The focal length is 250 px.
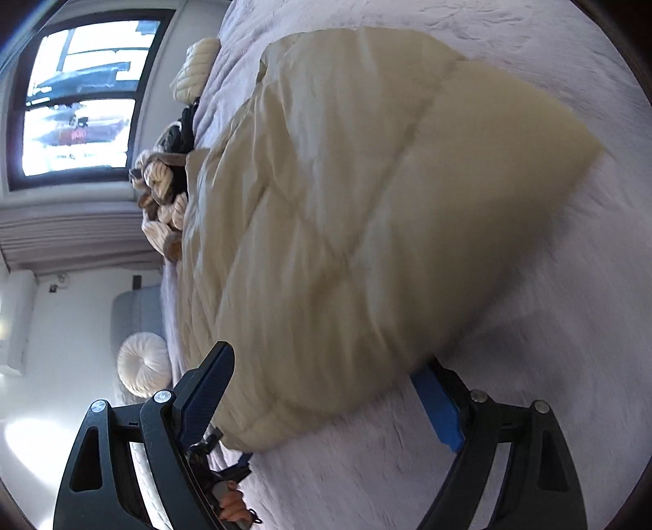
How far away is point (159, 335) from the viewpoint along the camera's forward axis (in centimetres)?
130.5

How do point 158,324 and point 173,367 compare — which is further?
point 158,324

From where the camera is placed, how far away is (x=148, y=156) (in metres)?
0.663

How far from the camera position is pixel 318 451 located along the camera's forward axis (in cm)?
23.4

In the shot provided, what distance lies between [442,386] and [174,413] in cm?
9.3

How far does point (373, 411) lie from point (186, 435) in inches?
5.65

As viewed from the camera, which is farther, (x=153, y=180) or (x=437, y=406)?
(x=153, y=180)

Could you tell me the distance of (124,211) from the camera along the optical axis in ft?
4.458

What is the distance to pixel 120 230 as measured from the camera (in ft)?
4.753

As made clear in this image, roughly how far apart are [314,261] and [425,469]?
0.505 ft

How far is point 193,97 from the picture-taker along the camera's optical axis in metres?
0.681

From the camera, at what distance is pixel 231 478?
0.915 feet

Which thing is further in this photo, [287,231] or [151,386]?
[151,386]

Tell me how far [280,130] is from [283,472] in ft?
1.465

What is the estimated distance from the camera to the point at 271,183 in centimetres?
12.2

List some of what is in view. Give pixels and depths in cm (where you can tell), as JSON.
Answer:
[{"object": "round white cushion", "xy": [143, 367], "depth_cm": 106.0}, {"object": "window", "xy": [78, 98]}]

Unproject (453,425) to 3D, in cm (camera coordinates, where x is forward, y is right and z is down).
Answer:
(6.4, 4.1, 4.7)

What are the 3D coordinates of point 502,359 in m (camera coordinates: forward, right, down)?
(0.091, 0.081, 0.036)
